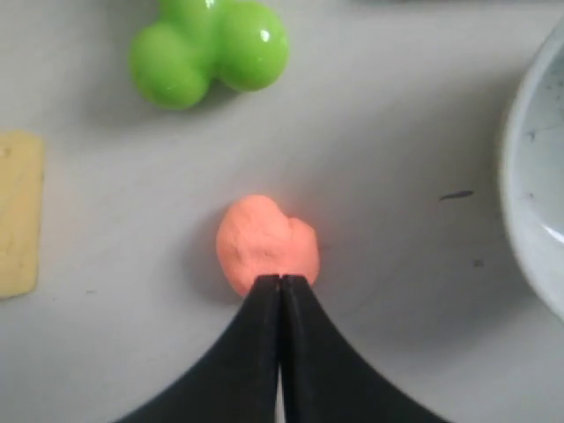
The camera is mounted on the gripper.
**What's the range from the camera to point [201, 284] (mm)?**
191 mm

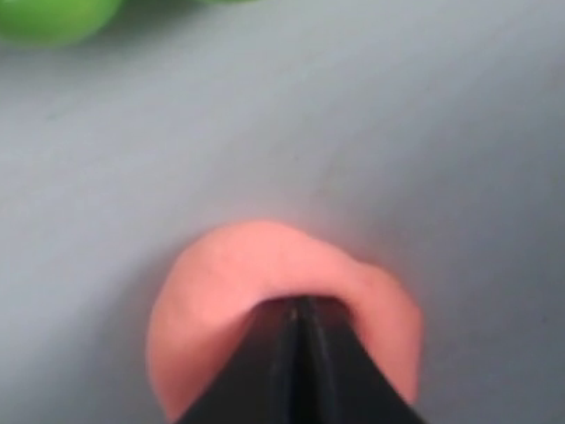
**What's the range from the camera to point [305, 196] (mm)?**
110 mm

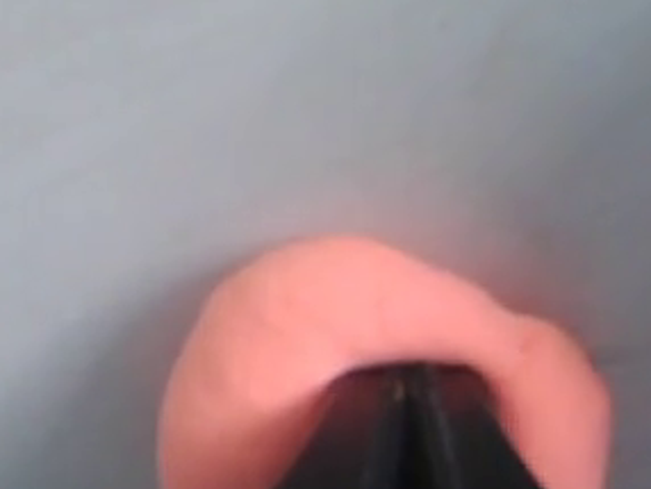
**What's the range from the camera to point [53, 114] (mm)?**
123 mm

